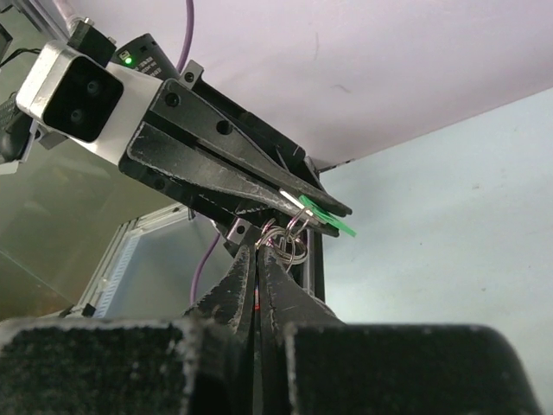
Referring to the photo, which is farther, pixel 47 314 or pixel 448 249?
pixel 47 314

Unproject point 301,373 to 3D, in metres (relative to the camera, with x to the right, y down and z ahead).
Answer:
(0.002, 0.015, 0.033)

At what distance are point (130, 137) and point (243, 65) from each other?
54.2 cm

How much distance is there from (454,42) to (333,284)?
46.3 cm

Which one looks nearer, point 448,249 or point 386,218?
point 448,249

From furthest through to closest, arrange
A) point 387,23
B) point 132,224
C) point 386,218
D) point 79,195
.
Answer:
point 79,195, point 132,224, point 387,23, point 386,218

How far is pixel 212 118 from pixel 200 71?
0.039 meters

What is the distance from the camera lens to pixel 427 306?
45.3 centimetres

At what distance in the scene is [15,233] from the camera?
145.3 cm

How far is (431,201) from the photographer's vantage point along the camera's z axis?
567 millimetres

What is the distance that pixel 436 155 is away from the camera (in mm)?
633

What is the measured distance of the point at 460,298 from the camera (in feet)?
1.449

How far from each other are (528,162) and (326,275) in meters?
0.326

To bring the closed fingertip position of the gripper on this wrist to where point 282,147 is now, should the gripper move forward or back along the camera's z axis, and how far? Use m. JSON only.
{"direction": "forward", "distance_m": 0.089}

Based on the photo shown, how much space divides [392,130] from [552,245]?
1.295 feet

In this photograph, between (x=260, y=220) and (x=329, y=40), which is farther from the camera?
(x=329, y=40)

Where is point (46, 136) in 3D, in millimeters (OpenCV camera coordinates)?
(-496, -154, 773)

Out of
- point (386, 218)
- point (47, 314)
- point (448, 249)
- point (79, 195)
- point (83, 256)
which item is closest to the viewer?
point (448, 249)

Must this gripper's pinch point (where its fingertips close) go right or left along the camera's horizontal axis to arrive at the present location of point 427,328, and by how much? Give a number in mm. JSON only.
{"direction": "right", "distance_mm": 21}

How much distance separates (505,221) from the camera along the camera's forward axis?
48.5cm

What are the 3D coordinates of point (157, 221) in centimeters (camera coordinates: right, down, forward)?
(-30.6, 3.7, 94.2)

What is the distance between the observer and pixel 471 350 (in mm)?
34

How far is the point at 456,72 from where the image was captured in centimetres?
68.1

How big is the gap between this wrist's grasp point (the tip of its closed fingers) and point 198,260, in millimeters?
621

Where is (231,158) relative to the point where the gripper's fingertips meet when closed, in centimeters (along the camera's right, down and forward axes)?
(-1.7, -4.4, 4.7)

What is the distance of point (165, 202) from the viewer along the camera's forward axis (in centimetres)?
99.2

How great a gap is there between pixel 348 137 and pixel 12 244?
4.816 ft
